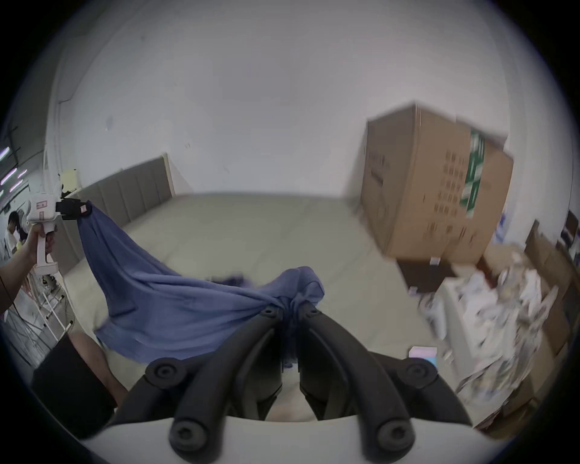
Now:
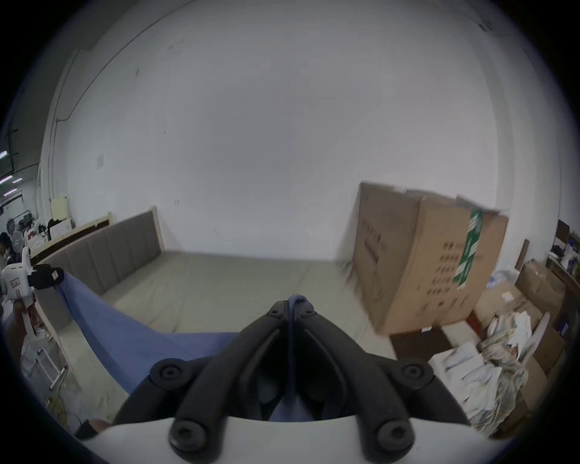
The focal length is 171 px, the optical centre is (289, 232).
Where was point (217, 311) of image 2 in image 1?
[221, 231]
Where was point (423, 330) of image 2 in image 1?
[432, 261]
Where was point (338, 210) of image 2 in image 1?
[345, 145]
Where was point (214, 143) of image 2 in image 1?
[224, 87]
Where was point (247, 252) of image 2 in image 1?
[255, 188]
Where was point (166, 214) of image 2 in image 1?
[176, 160]
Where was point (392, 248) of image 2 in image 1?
[395, 161]
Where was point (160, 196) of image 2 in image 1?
[171, 143]
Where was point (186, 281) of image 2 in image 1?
[194, 213]
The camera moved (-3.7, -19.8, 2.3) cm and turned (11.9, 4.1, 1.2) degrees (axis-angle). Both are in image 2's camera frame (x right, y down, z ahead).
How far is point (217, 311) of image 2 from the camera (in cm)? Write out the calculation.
Match in image 1: (221, 231)
Lens distortion: too large to triangulate
Depth ≈ 65.4 cm
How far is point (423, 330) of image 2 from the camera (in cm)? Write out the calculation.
Match in image 1: (432, 261)
Lens distortion: too large to triangulate
Depth ≈ 48.1 cm
